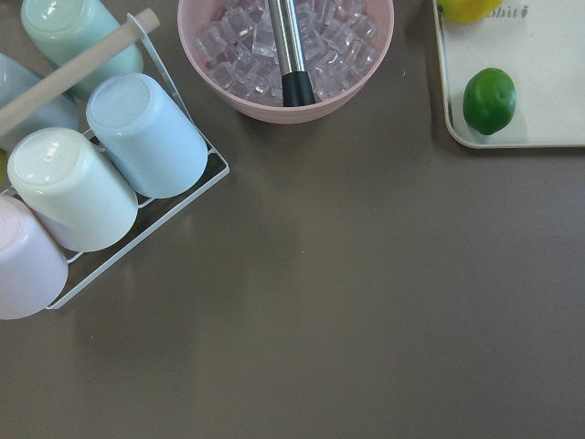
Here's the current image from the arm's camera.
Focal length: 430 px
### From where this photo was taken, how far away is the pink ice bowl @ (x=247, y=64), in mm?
425 mm

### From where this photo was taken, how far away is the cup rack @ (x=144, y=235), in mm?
437 mm

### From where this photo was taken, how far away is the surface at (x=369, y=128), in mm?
468 mm

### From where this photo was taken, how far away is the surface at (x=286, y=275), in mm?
432 mm

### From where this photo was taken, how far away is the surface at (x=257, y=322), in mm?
422 mm

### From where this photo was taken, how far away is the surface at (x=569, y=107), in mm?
475 mm

